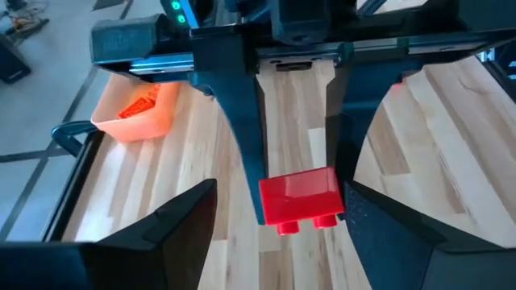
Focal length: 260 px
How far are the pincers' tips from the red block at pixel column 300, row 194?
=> approximately 0.3 inches
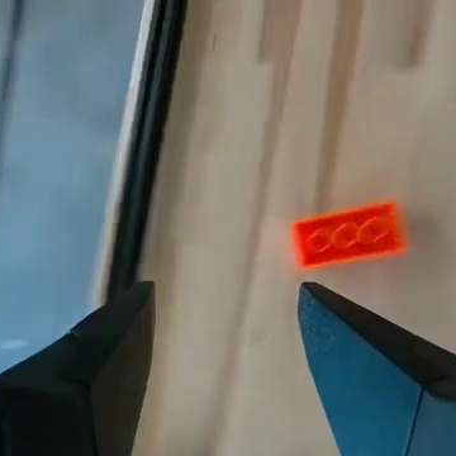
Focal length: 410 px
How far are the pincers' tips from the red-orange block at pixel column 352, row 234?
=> approximately 6.7 inches
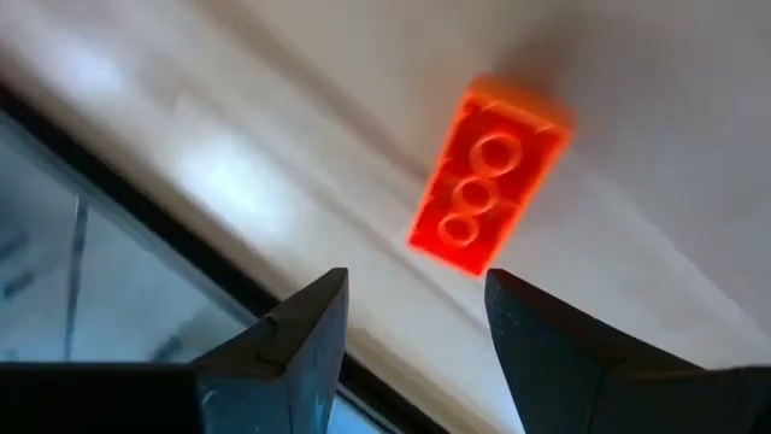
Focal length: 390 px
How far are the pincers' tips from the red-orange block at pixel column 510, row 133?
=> approximately 2.0 inches
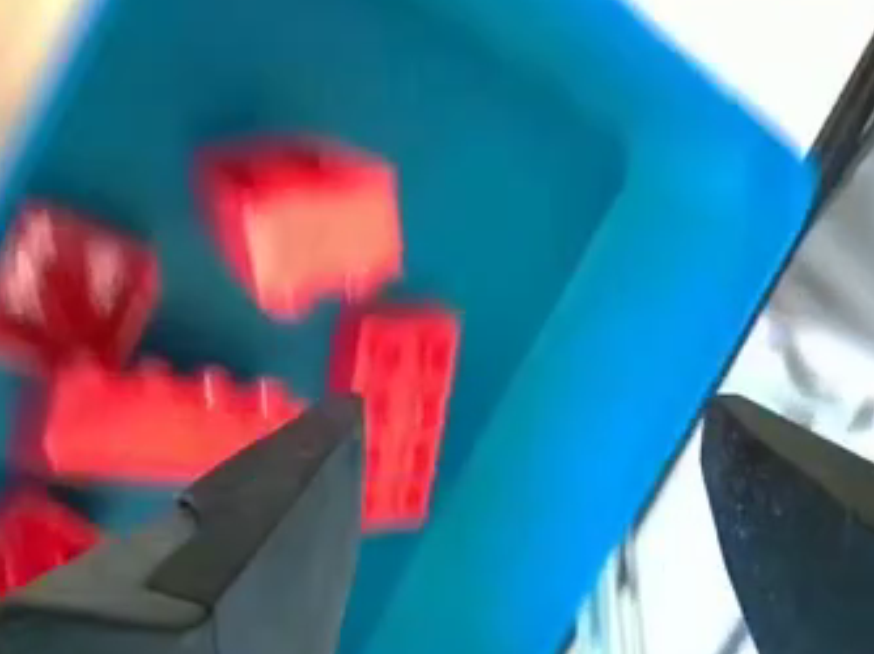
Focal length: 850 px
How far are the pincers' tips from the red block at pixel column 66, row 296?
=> approximately 5.5 inches
